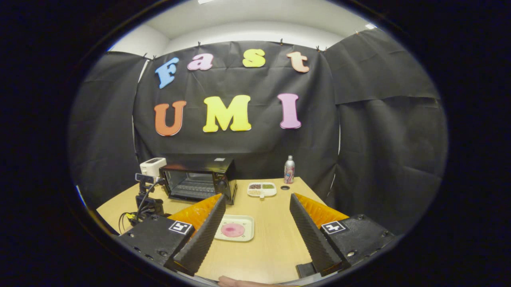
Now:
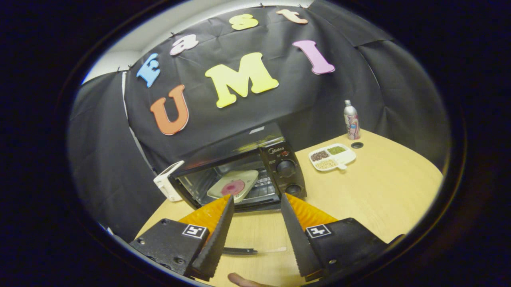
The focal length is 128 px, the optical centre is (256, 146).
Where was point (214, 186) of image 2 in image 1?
[182, 183]
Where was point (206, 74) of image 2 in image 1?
[204, 100]
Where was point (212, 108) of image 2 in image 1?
[198, 129]
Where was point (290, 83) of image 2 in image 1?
[259, 130]
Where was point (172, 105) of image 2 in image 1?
[172, 113]
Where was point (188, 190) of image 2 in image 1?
[167, 181]
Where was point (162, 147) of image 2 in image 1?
[152, 141]
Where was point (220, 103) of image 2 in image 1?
[205, 128]
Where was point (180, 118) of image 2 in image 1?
[173, 126]
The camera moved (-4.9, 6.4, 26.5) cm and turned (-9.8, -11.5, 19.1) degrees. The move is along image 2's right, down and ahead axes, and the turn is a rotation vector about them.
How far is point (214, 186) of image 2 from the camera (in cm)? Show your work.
In image 1: (182, 183)
Lens distortion: too large to triangulate
Depth by eye ~ 41.5 cm
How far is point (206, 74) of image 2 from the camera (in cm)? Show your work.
In image 1: (204, 100)
Lens distortion: too large to triangulate
Depth by eye ~ 56.9 cm
